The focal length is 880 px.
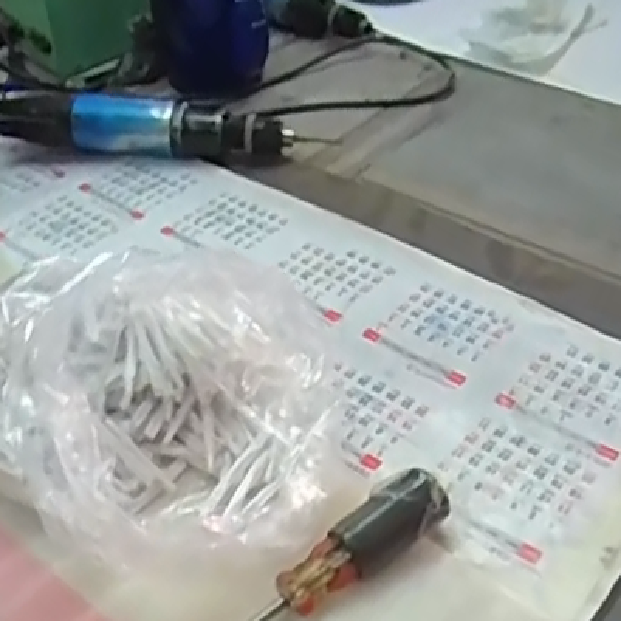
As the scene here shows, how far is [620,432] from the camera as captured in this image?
414 mm

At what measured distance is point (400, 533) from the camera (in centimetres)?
35.5

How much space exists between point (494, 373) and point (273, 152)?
0.261m

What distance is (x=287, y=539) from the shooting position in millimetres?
343

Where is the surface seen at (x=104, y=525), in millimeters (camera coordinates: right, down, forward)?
(-76, 80, 327)

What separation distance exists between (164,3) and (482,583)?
1.704 ft

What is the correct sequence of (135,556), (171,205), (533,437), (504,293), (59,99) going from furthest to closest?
(59,99) → (171,205) → (504,293) → (533,437) → (135,556)

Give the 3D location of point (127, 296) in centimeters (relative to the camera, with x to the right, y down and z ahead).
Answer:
(-8.5, -0.7, 41.0)

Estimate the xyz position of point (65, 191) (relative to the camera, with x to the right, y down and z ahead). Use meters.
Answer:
(-0.170, -0.083, 0.610)

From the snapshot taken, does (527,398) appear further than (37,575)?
Yes

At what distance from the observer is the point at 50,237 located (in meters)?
0.567

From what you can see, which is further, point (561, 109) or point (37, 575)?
point (561, 109)

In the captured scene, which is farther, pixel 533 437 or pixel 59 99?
pixel 59 99

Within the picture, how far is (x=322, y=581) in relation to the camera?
13.54 inches

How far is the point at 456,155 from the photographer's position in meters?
0.630

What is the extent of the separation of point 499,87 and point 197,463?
453 millimetres

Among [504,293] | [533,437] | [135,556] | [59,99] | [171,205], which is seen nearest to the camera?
[135,556]

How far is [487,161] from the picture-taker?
24.31 inches

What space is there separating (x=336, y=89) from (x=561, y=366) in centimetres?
36.7

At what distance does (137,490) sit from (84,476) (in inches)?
2.31

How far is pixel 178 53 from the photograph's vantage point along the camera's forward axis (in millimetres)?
711

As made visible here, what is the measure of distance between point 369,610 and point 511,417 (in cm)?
12.8

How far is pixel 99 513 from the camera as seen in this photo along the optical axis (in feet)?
1.073
